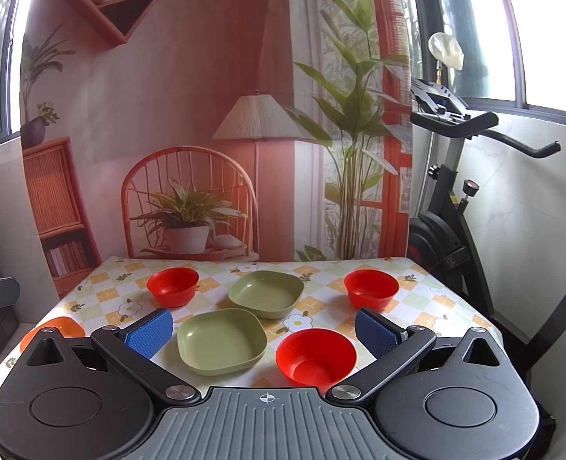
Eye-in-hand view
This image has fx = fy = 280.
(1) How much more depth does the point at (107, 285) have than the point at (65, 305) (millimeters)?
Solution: 100 mm
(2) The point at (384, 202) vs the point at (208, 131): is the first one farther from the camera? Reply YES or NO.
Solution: YES
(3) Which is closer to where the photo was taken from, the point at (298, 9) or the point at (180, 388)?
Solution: the point at (180, 388)
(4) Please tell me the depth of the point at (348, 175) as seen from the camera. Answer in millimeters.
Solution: 824 mm
